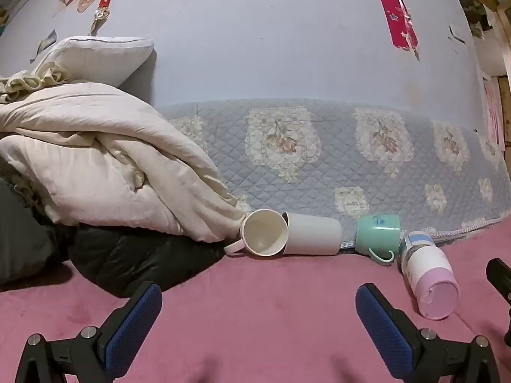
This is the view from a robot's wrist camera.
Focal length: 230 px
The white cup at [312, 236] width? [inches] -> 2.9 in
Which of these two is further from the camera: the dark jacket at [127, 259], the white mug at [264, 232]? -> the white mug
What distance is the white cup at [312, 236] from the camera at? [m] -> 0.406 m
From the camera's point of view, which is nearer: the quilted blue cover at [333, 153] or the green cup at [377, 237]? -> the green cup
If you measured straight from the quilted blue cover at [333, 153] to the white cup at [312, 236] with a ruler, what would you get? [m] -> 0.263 m
